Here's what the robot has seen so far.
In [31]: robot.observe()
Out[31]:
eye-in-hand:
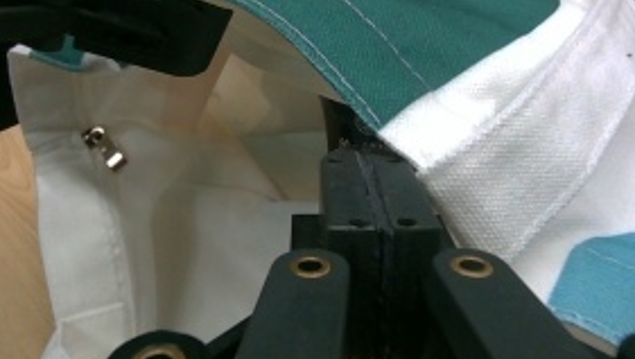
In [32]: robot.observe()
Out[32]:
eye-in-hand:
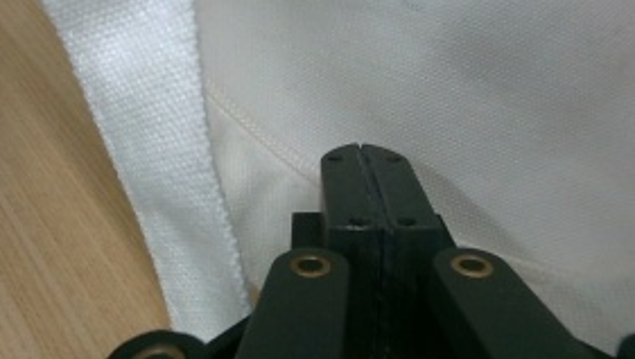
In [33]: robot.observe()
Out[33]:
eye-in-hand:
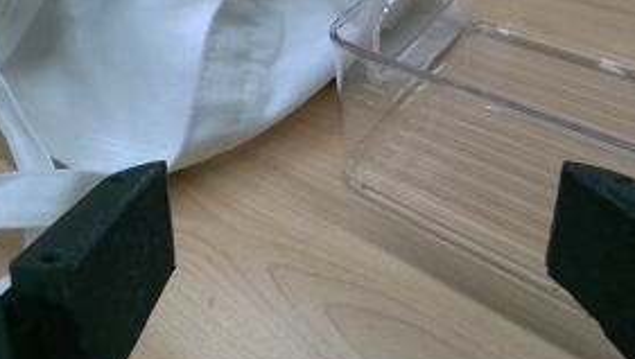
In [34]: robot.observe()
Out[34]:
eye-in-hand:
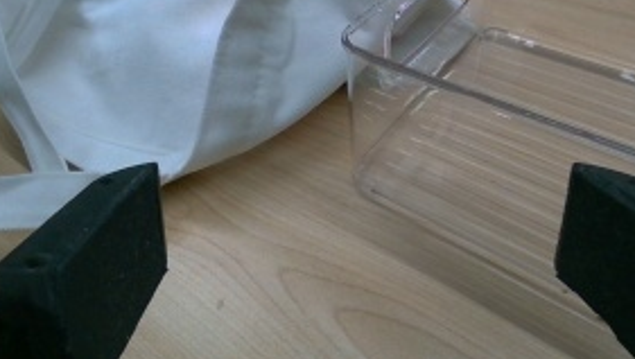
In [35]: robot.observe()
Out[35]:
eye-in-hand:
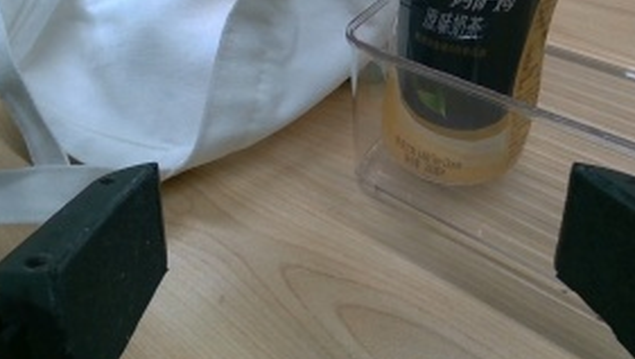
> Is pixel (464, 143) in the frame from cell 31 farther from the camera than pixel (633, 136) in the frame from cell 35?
no
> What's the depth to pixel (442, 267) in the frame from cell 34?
19.7 centimetres
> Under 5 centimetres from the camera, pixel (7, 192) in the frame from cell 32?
no
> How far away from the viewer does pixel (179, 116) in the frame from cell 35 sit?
24.2 centimetres
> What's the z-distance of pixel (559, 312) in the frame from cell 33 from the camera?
17.9 centimetres
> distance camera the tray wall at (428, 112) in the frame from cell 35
17.0 centimetres
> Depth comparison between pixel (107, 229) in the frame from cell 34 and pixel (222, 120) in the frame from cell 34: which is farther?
pixel (222, 120) in the frame from cell 34
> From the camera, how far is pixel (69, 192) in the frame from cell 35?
20.8 centimetres
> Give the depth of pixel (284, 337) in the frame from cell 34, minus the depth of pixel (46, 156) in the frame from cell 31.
-4.2 centimetres
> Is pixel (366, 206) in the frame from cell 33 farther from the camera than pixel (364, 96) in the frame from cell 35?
yes
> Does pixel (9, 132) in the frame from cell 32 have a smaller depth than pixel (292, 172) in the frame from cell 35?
yes
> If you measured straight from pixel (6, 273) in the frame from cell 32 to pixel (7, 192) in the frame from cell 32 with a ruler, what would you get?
2.3 centimetres
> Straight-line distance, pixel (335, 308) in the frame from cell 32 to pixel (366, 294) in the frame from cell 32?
1.8 centimetres
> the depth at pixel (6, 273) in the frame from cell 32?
11.7 centimetres
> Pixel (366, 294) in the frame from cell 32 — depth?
7.9 centimetres
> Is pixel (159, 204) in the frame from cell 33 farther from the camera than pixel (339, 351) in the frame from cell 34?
no
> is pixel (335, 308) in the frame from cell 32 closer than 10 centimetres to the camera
yes
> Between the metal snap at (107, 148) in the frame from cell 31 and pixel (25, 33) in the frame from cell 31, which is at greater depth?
the metal snap at (107, 148) in the frame from cell 31
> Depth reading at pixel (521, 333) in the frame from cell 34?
17.7 centimetres
